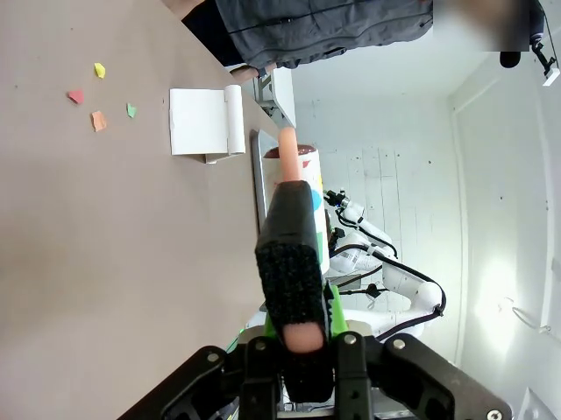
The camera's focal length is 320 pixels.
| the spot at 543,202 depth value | 207.8 cm |
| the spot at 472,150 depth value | 338.6 cm |
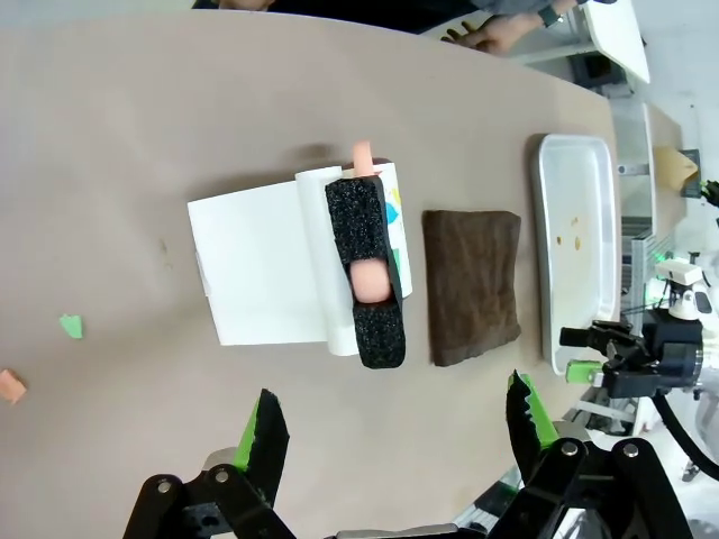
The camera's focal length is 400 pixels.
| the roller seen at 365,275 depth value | 16.2 cm |
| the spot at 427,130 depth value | 37.9 cm |
